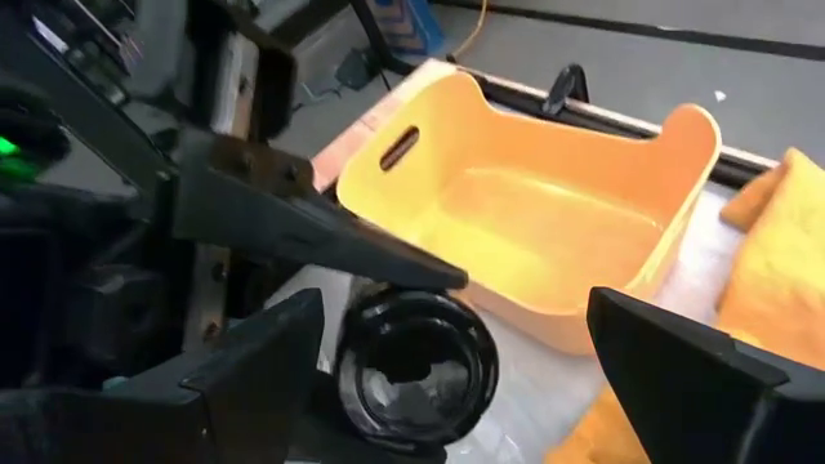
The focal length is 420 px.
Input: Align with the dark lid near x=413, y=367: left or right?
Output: left
